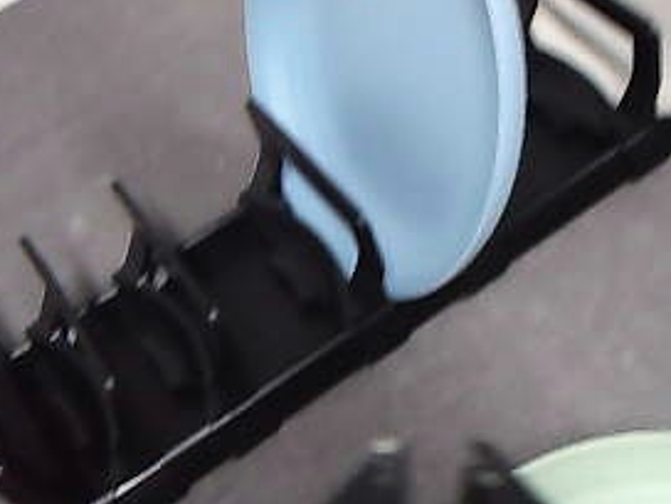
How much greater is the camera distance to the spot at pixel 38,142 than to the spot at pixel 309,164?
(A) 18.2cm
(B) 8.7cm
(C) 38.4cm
A
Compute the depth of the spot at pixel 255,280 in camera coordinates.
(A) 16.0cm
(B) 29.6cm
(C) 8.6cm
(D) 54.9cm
D
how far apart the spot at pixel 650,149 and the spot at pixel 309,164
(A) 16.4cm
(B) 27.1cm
A
